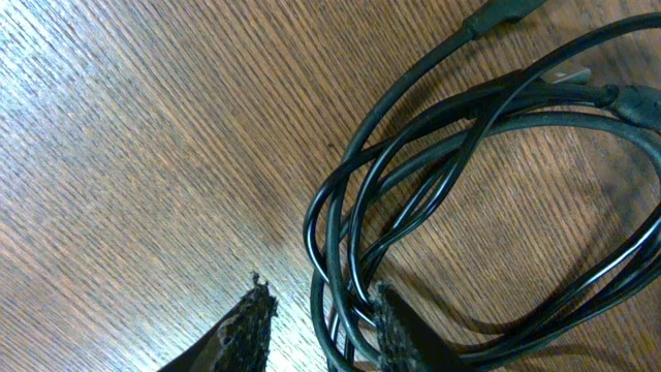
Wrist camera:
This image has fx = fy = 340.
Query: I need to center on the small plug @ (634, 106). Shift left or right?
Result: right
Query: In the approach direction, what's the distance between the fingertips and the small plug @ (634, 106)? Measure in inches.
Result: approx. 1.1 inches
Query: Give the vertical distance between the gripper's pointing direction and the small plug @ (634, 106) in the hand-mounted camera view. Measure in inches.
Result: up 2.0 inches
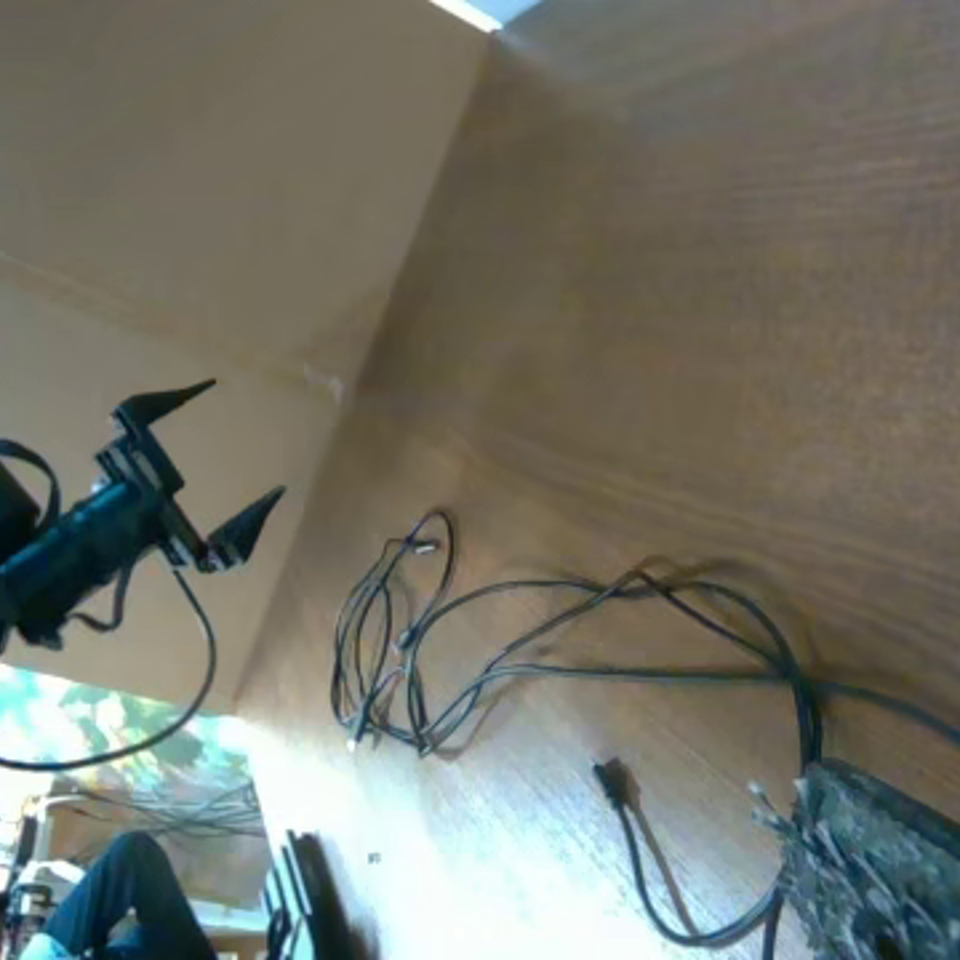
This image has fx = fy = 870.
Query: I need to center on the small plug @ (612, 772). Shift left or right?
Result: right
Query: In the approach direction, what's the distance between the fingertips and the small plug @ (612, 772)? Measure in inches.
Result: approx. 9.0 inches
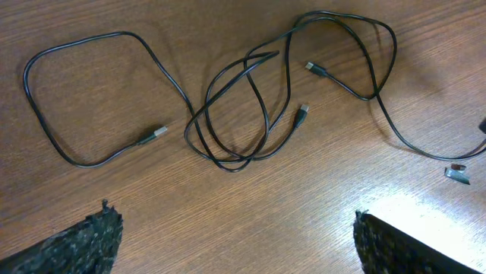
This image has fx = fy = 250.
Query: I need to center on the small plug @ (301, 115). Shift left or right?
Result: right
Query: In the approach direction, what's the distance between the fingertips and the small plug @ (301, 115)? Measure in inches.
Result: approx. 7.5 inches
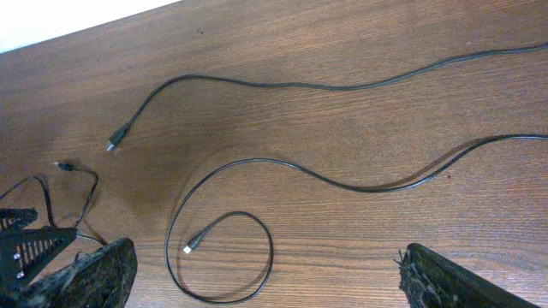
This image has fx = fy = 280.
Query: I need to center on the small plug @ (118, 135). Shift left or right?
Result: left
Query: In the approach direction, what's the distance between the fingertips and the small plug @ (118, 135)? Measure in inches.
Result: approx. 12.5 inches
